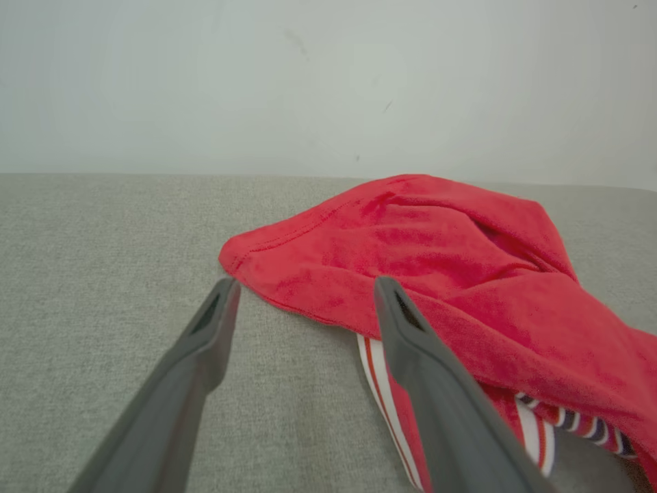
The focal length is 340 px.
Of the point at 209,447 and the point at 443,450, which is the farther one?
the point at 209,447

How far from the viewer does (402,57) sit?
1.773 feet

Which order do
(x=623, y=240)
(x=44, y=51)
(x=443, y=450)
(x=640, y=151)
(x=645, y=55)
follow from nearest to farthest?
(x=443, y=450) → (x=623, y=240) → (x=44, y=51) → (x=645, y=55) → (x=640, y=151)

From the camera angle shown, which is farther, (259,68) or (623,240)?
(259,68)

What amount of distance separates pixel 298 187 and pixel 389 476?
0.256m

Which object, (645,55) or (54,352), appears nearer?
(54,352)

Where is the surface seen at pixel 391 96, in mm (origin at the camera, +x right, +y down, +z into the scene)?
(105, -255, 579)

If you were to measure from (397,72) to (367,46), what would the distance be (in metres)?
0.069

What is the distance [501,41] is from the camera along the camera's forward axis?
21.97 inches

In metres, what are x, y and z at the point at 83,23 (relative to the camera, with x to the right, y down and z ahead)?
(-0.327, -0.300, 0.406)

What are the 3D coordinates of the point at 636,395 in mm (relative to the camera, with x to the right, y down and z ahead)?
(123, 59, 141)

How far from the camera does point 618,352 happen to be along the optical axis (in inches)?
6.03

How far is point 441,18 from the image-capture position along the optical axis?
1.691ft

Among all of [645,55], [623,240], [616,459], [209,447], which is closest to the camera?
[209,447]

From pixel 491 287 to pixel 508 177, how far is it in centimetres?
67.2

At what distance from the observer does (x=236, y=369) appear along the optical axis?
6.67 inches

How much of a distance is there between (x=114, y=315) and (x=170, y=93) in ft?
1.410

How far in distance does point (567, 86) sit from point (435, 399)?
2.539ft

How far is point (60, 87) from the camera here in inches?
17.54

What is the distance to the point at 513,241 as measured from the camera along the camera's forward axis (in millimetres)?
216

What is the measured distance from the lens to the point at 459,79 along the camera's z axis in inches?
23.07

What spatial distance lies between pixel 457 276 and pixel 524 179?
68.0cm

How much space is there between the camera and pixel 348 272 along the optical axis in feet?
0.660
